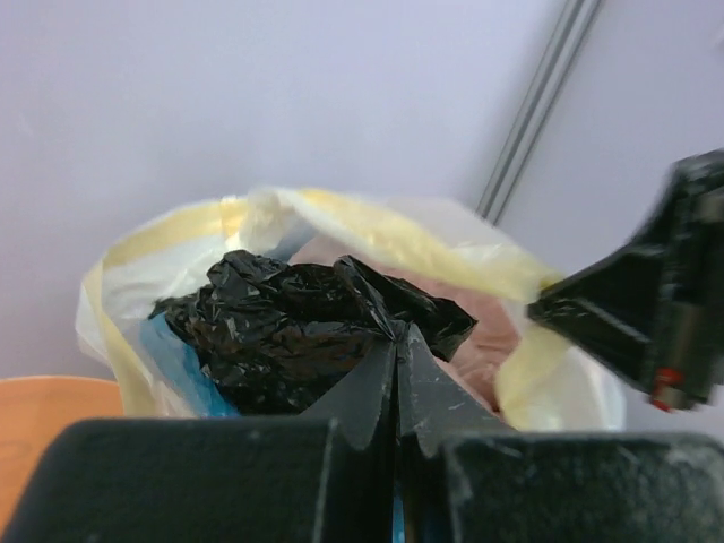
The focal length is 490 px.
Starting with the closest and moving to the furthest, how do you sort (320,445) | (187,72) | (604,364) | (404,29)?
(320,445) < (604,364) < (187,72) < (404,29)

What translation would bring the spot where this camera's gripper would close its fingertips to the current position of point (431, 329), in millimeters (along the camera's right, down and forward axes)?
(11, 0, 10)

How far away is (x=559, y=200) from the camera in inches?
25.26

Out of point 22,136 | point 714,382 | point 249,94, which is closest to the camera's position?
point 714,382

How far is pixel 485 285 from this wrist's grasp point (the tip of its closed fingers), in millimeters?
104

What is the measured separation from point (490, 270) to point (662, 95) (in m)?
0.420

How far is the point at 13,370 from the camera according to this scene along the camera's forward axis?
1.391 feet

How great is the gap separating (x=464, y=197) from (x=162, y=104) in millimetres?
436

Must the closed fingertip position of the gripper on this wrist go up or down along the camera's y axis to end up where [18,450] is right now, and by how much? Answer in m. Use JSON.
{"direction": "down", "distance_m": 0.085}

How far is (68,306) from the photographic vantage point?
0.415 meters

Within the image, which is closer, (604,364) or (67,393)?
(604,364)

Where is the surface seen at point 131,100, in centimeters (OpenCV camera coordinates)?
(-15.5, -11.6, 34.2)

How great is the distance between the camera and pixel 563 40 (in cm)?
55.8

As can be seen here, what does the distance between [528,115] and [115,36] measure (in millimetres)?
488

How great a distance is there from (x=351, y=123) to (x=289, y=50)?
0.340 ft

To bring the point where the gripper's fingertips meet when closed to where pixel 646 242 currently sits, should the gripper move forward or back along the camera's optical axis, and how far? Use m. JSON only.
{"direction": "forward", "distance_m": 0.045}

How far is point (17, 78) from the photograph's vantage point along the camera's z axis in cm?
29.9

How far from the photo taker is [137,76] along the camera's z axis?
13.17 inches

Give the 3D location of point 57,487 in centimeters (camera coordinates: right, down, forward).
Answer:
(-2.0, 1.4, 3.3)

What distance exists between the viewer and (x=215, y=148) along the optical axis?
40.3 centimetres

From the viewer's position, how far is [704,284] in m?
0.168

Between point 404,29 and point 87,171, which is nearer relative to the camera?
point 87,171

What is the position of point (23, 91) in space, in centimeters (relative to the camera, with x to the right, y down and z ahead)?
(-20.1, -10.7, 30.4)

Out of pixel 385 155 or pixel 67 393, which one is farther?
pixel 385 155

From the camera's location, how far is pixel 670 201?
7.02 inches

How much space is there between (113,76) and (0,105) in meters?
0.064
